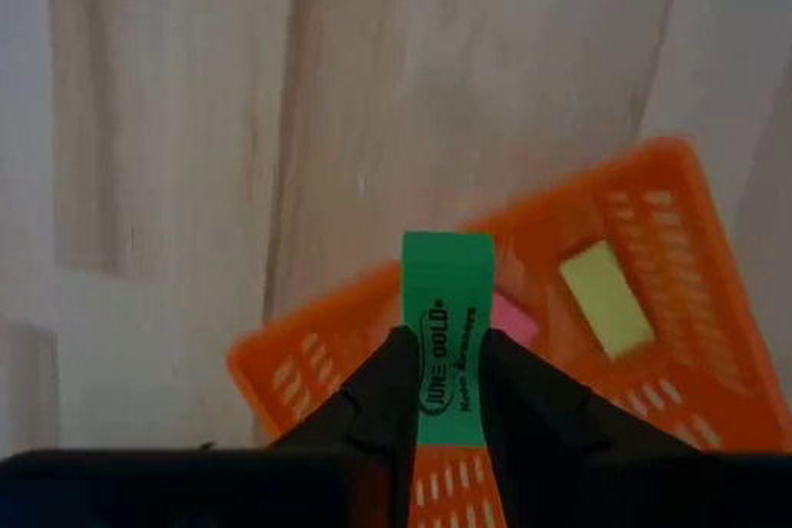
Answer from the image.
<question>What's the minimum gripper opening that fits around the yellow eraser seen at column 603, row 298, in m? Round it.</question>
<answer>0.02 metres</answer>
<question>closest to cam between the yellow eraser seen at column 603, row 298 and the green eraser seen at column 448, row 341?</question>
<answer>the green eraser</answer>
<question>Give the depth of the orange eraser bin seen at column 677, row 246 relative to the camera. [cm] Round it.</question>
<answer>16 centimetres</answer>
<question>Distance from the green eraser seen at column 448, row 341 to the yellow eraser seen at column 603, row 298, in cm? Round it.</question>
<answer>12 centimetres</answer>
